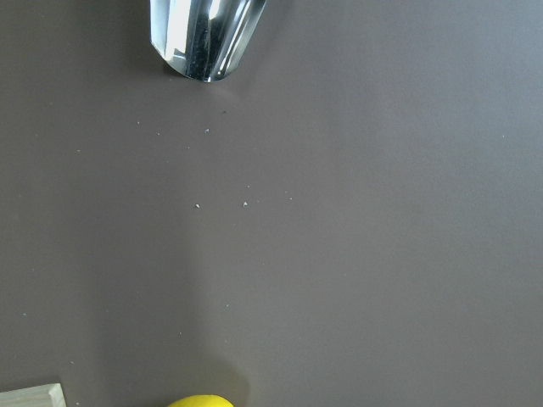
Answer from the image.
Let me know whether the point at x=277, y=47 is farther from the camera than 20 in. Return a boolean.
False

Estimate the distance between the camera and the point at x=186, y=66. Report lengths in inches. A rough figure will do.
12 in.

Calculate the distance from the point at x=80, y=131 to the point at x=277, y=47. Report lengths in inches. A rough figure will do.
7 in.

Let me know the depth of the point at x=227, y=366. Report lengths in inches. A rough figure will do.
13 in.

Estimate the distance between the camera and the point at x=411, y=83. Report lengths in inches. A rough figure will do.
13 in.

